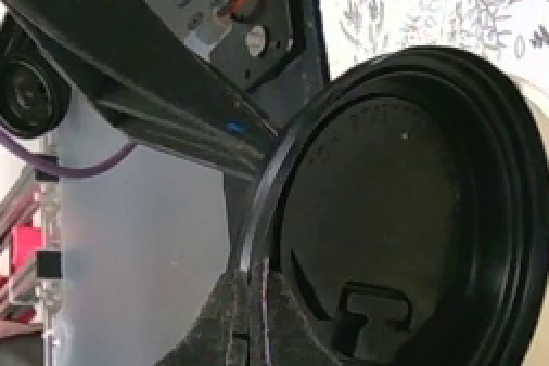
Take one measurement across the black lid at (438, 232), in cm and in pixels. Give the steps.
Real size ~ 5.9 cm
Endpoints: (305, 110), (535, 321)
Size in pixels = sqrt((535 - 305)**2 + (321 - 110)**2) = 312 px
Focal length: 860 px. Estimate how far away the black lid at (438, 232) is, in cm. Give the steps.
Distance = focal length * real size / size in pixels = 860 * 5.9 / 312 = 16.3 cm
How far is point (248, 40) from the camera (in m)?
0.537
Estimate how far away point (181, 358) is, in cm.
10.3
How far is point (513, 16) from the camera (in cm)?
34.6
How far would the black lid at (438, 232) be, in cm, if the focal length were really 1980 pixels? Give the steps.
Distance = focal length * real size / size in pixels = 1980 * 5.9 / 312 = 37.4 cm
